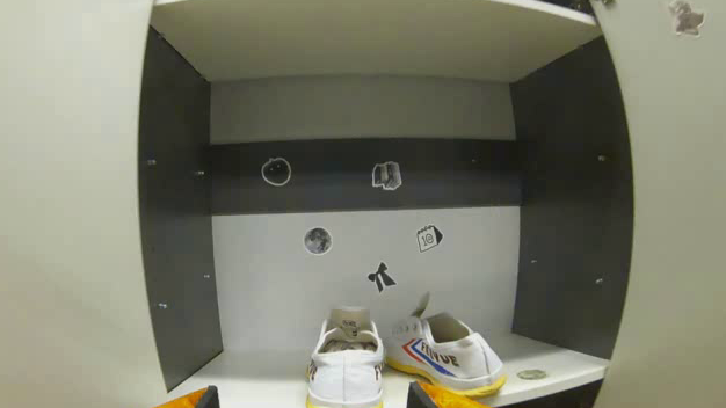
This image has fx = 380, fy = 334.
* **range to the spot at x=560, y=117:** 42.8 cm.
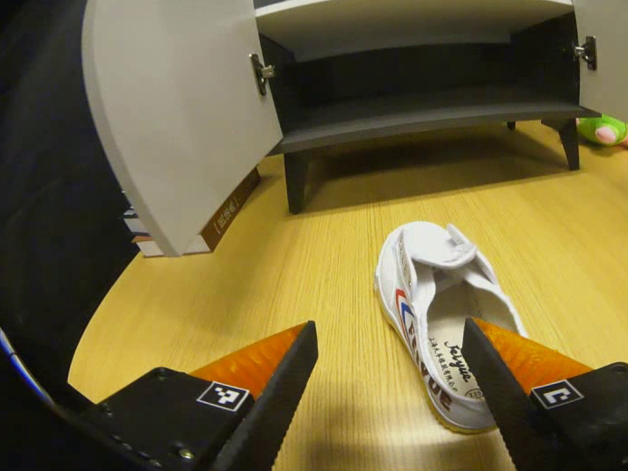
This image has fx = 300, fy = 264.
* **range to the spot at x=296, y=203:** 44.1 cm.
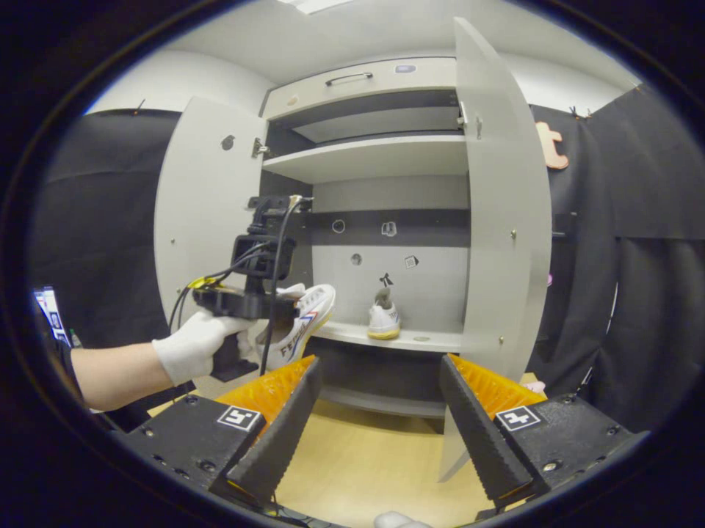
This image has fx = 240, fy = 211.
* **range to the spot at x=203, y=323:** 21.0 cm.
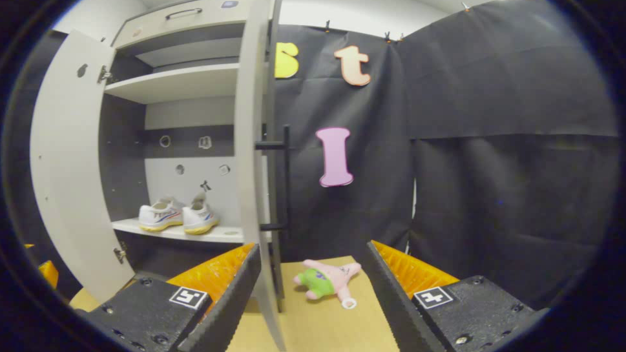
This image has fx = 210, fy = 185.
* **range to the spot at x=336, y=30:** 89.4 cm.
